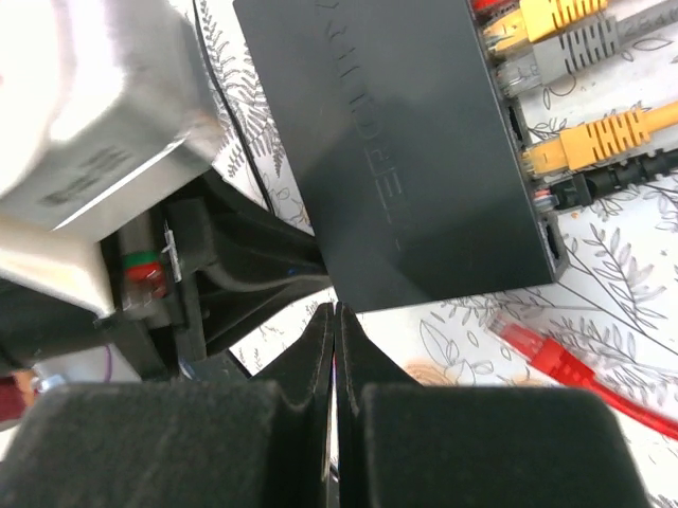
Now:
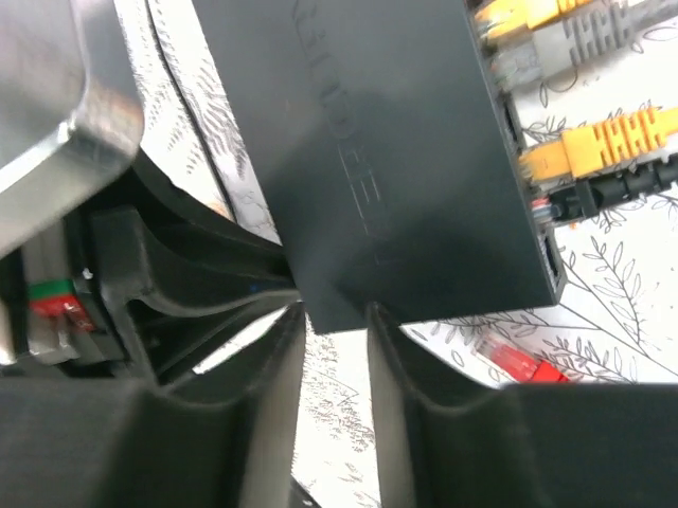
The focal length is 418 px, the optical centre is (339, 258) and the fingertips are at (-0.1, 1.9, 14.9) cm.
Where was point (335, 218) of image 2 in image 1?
[360, 209]
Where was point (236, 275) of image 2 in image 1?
[277, 260]
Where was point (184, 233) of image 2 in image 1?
[235, 223]
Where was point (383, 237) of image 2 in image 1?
[403, 225]
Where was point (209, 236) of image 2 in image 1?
[254, 225]
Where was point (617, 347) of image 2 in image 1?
[616, 325]
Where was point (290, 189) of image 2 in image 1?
[323, 185]
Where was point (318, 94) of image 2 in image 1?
[347, 101]
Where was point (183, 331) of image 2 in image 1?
[229, 307]
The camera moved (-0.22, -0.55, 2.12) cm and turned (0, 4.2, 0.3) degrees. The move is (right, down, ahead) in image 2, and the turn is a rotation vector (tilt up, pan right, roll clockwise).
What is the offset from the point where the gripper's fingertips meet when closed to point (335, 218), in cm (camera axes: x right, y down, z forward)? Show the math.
In image 1: (360, 209)
Lens distortion: small
With the camera's turn undone = (360, 209) rotated by (0, -4.2, -0.3) degrees = (329, 209)
Shift in y = 209 − 218 = -9 px, too small to triangulate
Estimated depth ≈ 15.6 cm
Right of the camera = (x − centre x) × depth ÷ focal length = (335 − 339) × 15.6 ÷ 418 = -0.1 cm
Down from the camera = (y − centre y) × depth ÷ focal length = (218 − 258) × 15.6 ÷ 418 = -1.5 cm
From the fingertips = (right, down, depth) − fingertips = (-0.1, -1.5, 15.6) − (-0.1, 1.9, 14.9) = (0.0, -3.4, 0.7) cm
Between the fingers? no
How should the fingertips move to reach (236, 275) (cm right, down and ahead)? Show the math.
In image 1: (277, 260)
Lens distortion: small
With the camera's turn undone = (277, 260) rotated by (0, -4.2, -0.3) degrees = (245, 260)
Shift in y = 260 − 275 = -15 px
Pixels from centre = 260 − 258 = 2 px
Depth = (focal length × move down − pixels from centre × move ahead) ÷ shift = (418 × (-0.55) − 2 × 2.12) ÷ (-15) = (-229.9 − 4.24) ÷ (-15) = -234.14 ÷ (-15) = 15.6 cm
Right of the camera = (x − centre x) × depth ÷ focal length = (236 − 339) × 15.6 ÷ 418 = -3.8 cm
Down from the camera = (y − centre y) × depth ÷ focal length = (275 − 258) × 15.6 ÷ 418 = 0.6 cm
From the fingertips = (right, down, depth) − fingertips = (-3.8, 0.6, 15.6) − (-0.1, 1.9, 14.9) = (-3.7, -1.3, 0.7) cm
Between the fingers? maybe
